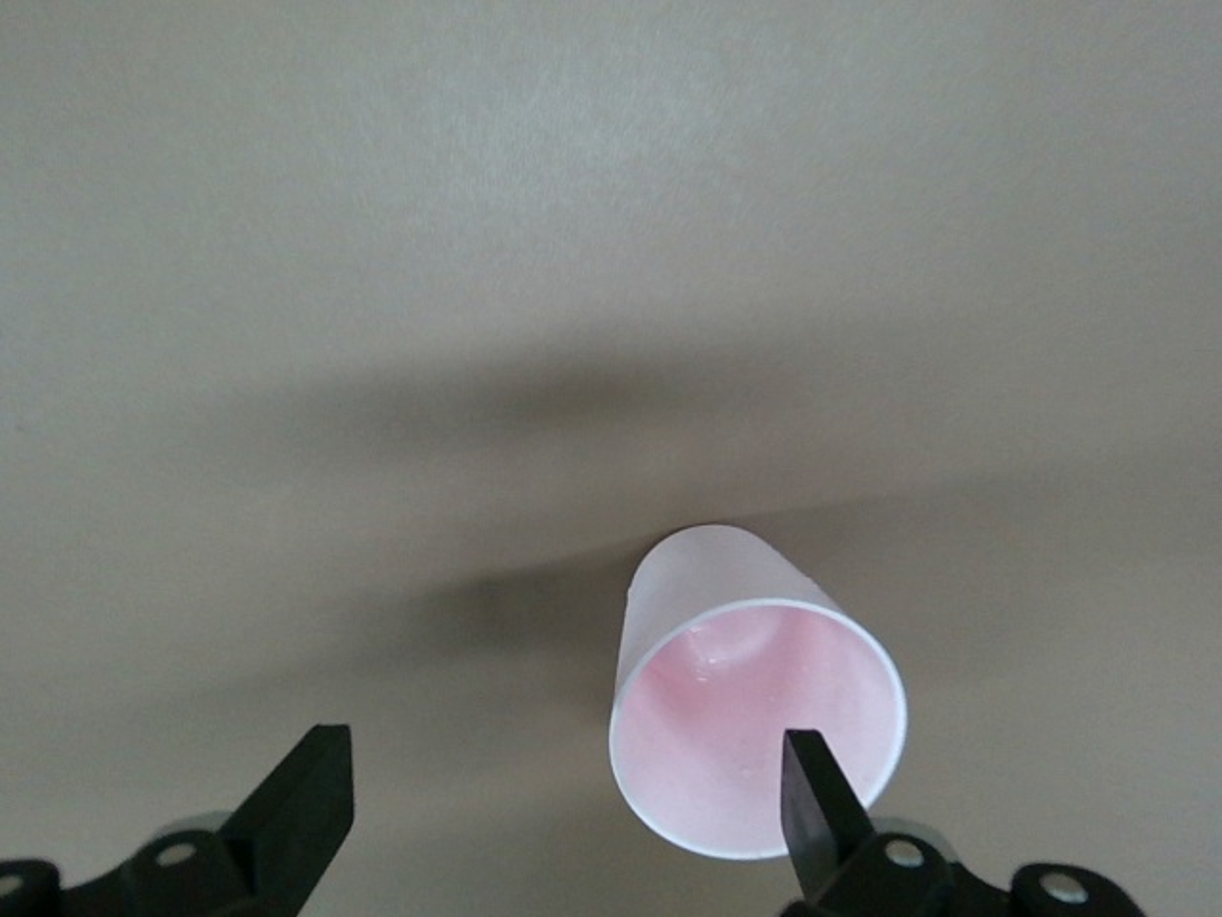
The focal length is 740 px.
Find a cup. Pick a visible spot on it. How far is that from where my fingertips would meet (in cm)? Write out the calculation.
Where the fingertips would meet: at (570, 746), depth ~ 16.4 cm
Cup: at (739, 654), depth ~ 26.4 cm
Ahead = object depth - fingertip depth = 26.4 - 16.4 = 10.0 cm
Right of the fingertips ~ 5.4 cm
Down from the fingertips ~ 0.5 cm
Distance = sqrt(ahead**2 + right**2 + down**2) = sqrt(10.0**2 + 5.4**2 + 0.5**2) = 11.4 cm
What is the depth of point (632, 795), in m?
0.196
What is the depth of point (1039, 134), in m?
0.229
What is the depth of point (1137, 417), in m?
0.257
